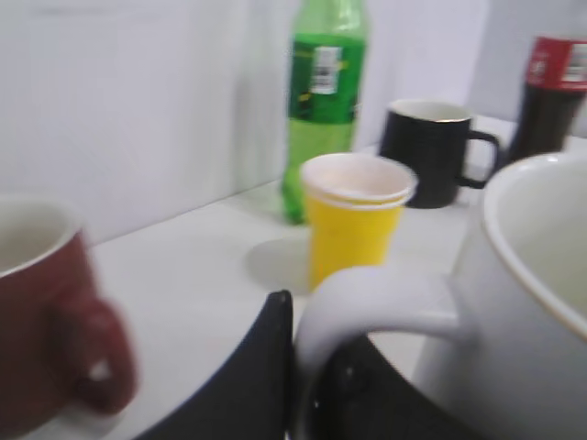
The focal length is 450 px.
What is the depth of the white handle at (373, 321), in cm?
8.4
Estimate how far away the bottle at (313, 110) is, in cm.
35.5
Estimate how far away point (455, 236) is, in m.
0.394
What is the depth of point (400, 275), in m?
0.083
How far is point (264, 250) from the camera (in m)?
0.354
